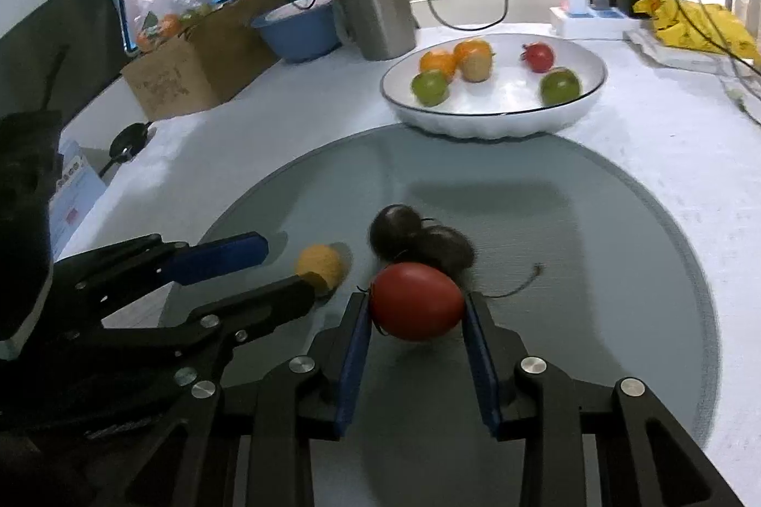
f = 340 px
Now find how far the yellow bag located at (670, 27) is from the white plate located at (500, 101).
Straight line: 21.6 cm.
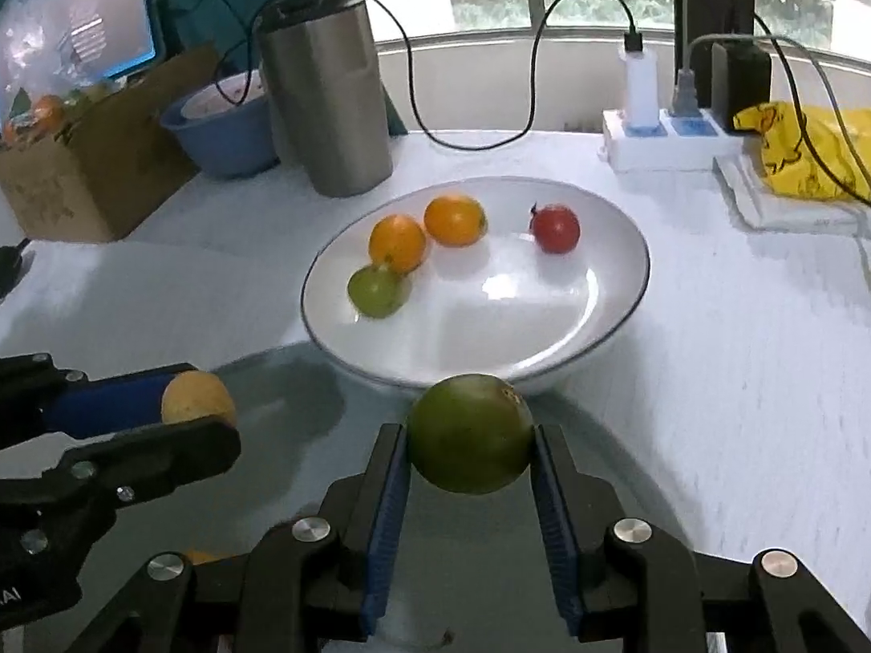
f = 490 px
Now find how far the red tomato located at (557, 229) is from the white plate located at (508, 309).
Straight line: 5.4 cm.
